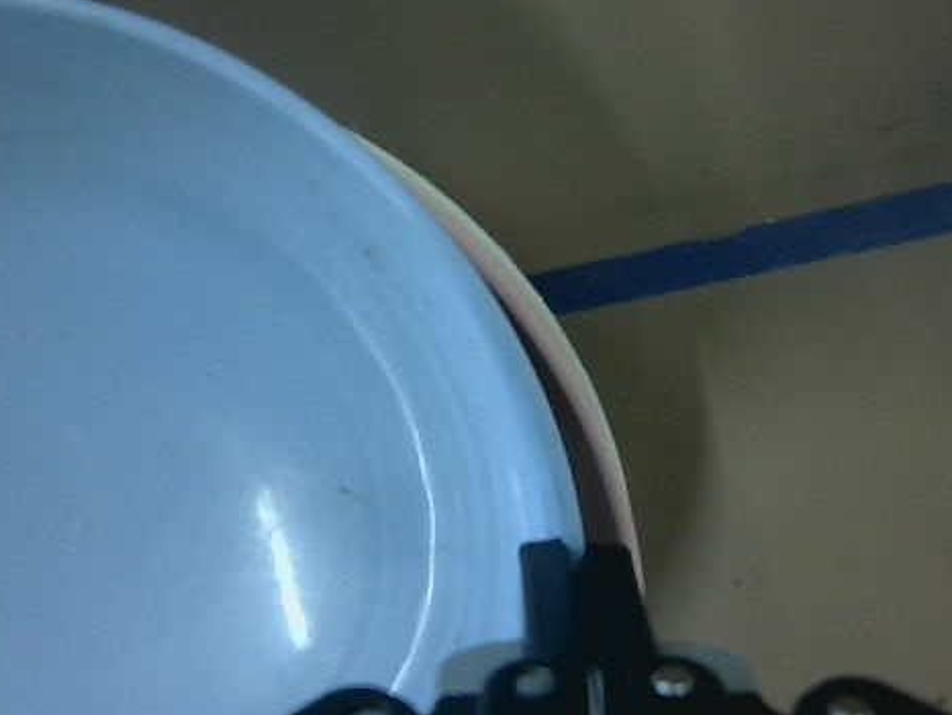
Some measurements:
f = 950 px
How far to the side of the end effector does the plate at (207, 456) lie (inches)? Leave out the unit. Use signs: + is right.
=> -2.9
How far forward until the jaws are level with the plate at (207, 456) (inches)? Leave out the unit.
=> 1.6
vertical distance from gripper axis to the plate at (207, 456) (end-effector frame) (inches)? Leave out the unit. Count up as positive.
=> +0.5
